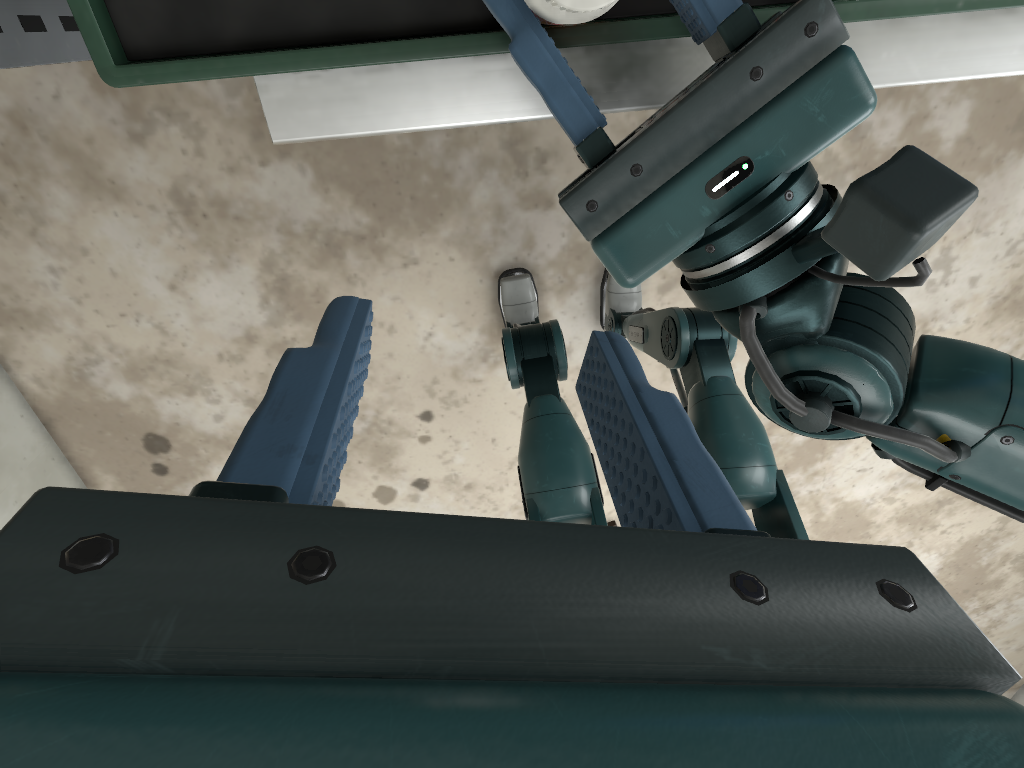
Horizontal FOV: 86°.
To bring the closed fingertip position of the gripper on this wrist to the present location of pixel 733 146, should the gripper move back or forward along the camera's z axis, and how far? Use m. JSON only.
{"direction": "forward", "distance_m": 0.049}

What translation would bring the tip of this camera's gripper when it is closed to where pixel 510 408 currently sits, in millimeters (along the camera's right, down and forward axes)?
(5, 80, 1390)

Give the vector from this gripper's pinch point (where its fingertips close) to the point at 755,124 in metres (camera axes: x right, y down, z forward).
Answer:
(0.097, -0.084, 0.046)

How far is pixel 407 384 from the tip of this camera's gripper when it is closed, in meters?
1.34

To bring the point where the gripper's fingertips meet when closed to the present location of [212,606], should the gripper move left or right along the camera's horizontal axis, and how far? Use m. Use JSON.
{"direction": "left", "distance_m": 0.019}

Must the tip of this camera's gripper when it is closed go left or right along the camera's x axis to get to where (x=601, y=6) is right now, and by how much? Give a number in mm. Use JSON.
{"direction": "right", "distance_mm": 38}

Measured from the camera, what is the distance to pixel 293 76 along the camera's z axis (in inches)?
10.62

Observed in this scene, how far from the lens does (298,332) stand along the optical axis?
135.7cm

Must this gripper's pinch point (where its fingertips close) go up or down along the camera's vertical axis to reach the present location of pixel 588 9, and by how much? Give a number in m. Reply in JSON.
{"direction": "up", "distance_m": 0.113}

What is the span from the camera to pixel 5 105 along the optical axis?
1044 millimetres

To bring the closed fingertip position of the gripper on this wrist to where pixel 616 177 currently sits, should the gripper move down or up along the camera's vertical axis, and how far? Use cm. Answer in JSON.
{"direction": "up", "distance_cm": 6.9}

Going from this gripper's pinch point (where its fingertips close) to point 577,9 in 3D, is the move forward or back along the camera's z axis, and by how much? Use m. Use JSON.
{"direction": "forward", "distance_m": 0.027}

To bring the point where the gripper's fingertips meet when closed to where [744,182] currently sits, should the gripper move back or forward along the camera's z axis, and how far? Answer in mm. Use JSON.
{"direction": "forward", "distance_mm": 54}

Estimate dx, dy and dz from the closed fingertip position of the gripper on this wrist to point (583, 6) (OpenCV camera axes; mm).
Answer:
(32, -113, 26)

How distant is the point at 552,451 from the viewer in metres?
0.77

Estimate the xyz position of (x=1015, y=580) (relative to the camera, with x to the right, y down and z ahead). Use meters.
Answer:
(2.076, 0.810, 2.248)

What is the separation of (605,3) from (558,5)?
0.60 inches

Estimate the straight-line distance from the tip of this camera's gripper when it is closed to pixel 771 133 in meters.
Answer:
0.14
